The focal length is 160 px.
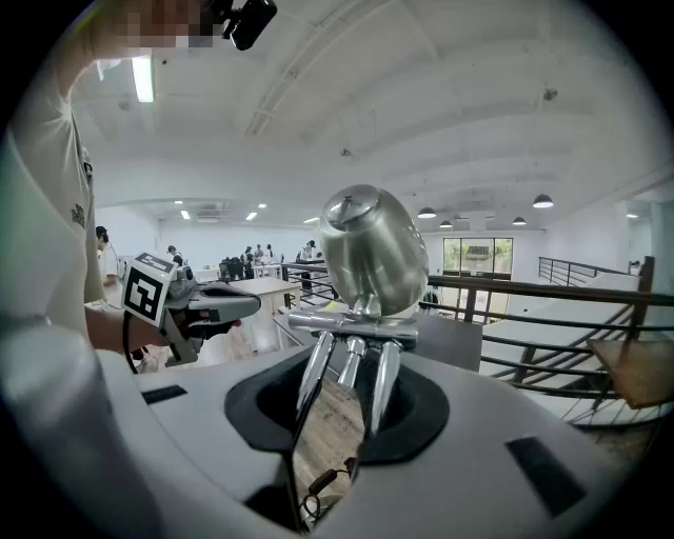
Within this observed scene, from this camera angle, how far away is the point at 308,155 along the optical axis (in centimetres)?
312.6

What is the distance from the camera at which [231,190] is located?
2.29 m

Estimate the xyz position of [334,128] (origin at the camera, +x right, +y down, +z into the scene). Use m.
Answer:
(-0.079, -2.751, 2.554)

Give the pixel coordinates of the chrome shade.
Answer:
(373, 253)

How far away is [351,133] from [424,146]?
6.004 ft

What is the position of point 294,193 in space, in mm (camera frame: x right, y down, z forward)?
(-938, -1597, 3147)

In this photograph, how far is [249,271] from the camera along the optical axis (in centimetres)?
502.5

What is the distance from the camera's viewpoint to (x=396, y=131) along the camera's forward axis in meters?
2.64

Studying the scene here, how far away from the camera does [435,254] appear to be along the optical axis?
7.48 metres

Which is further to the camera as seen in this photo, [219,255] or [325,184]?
[219,255]

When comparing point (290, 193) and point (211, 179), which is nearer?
point (211, 179)

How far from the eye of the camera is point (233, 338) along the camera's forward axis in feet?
7.29

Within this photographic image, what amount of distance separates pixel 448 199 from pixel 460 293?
4.80m

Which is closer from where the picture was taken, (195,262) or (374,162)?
(374,162)

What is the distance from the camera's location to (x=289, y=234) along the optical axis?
7.30m

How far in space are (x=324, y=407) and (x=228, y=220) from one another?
7.51 m

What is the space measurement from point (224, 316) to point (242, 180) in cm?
314.4

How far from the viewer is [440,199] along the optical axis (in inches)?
216.46
